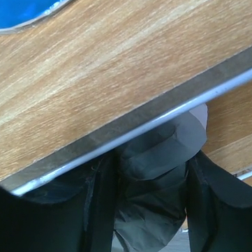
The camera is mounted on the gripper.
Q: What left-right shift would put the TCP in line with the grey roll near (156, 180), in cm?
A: Right: 0.3 cm.
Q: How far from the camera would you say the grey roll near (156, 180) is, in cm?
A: 11.8 cm.
